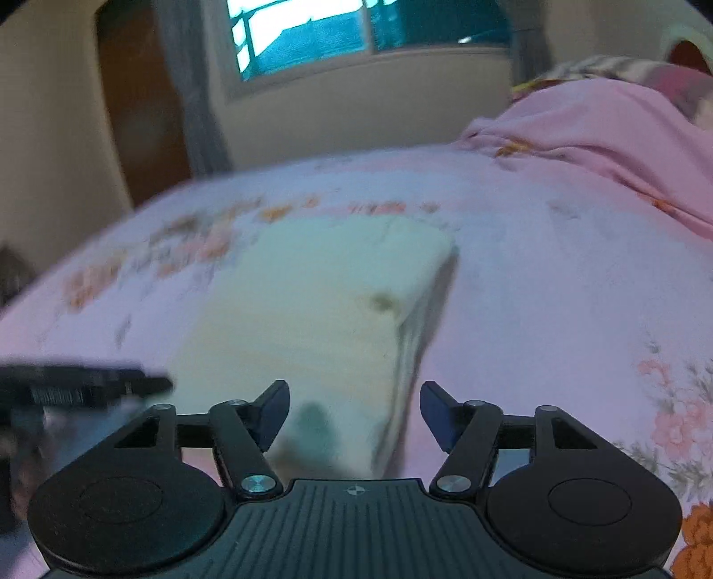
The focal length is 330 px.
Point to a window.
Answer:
(308, 36)

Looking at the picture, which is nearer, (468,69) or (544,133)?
(544,133)

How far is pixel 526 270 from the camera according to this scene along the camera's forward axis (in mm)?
253

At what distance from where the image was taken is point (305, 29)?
1309mm

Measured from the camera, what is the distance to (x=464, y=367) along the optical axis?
18.3 centimetres

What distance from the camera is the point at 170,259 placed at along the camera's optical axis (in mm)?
433

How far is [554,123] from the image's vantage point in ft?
1.433

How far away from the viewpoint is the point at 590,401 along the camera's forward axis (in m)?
0.144

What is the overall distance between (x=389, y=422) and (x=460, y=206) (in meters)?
0.322

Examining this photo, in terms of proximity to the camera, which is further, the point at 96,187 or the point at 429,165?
the point at 96,187

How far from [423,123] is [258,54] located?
104.1 centimetres

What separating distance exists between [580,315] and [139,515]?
253 mm

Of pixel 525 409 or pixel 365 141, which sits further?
pixel 365 141

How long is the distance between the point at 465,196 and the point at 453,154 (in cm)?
35.0

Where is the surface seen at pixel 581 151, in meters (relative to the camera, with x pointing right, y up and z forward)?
(0.351, 0.248, 0.391)

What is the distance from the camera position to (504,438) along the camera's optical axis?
81 millimetres

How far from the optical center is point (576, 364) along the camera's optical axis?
167 mm

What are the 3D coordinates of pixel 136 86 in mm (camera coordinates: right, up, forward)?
(-1514, 1526, 1499)
